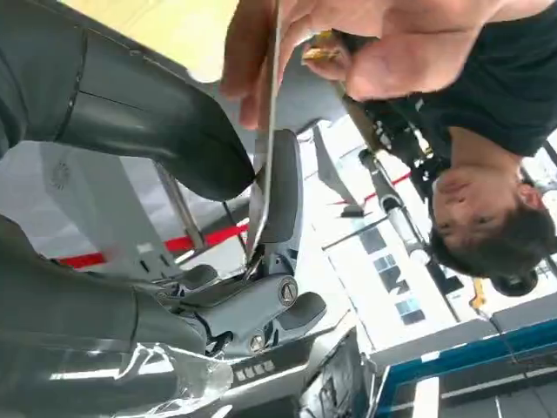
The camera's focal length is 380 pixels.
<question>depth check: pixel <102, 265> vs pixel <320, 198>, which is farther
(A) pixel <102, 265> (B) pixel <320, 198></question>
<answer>(B)</answer>
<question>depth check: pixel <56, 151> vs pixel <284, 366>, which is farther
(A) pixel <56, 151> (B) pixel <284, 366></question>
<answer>(B)</answer>
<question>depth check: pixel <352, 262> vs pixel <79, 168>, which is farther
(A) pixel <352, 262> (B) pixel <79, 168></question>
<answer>(A)</answer>
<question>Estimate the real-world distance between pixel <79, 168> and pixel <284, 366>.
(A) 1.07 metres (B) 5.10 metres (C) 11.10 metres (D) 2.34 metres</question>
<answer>(B)</answer>
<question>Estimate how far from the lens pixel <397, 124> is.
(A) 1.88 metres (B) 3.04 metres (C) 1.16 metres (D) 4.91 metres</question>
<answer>(A)</answer>
